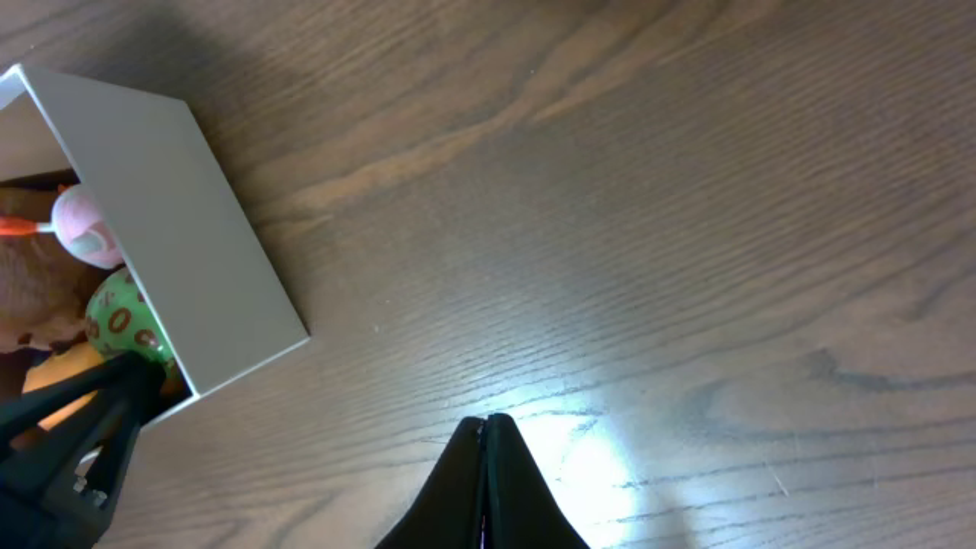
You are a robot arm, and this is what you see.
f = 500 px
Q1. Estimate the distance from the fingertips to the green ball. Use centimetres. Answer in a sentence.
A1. Right now, the green ball is 25.8cm from the gripper tips.

